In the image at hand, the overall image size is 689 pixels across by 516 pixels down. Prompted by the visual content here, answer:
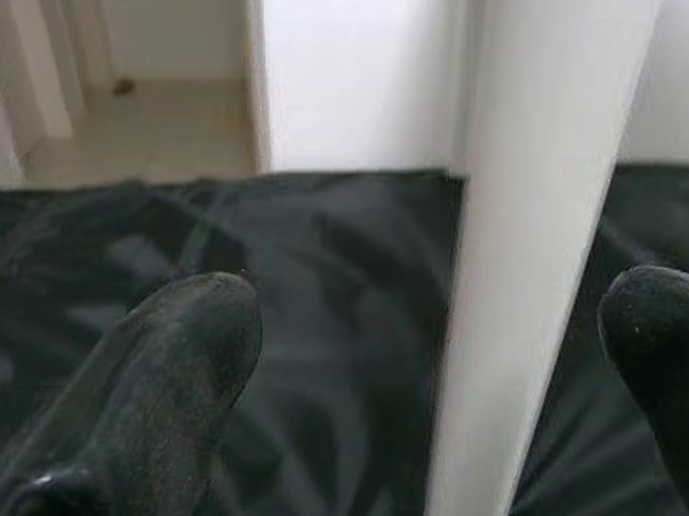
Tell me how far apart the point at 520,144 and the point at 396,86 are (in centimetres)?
47.7

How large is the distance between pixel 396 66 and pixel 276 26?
0.388 feet

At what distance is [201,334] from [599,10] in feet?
0.279

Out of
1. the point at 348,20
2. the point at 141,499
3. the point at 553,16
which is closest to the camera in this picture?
the point at 141,499

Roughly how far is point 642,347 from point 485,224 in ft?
0.171

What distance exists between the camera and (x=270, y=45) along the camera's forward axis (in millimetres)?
541

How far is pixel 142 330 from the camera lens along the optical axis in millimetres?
74

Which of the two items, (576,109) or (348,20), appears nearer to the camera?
(576,109)

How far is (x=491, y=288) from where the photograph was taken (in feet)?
0.444

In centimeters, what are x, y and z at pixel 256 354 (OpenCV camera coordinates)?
(-1.5, 1.7, 10.0)

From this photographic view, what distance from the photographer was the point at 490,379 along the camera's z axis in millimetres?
148

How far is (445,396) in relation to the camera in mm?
164

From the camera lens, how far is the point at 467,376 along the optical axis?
152mm

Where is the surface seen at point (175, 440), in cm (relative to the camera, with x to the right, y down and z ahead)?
(-2.0, 2.2, 6.9)

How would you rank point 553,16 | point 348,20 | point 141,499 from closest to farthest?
1. point 141,499
2. point 553,16
3. point 348,20

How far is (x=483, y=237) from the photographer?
13.2 centimetres

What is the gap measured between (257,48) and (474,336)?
18.58 inches

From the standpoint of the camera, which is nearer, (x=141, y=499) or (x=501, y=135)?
(x=141, y=499)

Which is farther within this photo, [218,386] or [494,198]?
[494,198]

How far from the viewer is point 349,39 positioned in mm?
550

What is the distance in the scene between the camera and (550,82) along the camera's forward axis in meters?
0.107

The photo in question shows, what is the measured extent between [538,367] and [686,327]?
7.5 cm

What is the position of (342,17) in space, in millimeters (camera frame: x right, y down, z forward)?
(-1, -222, 543)
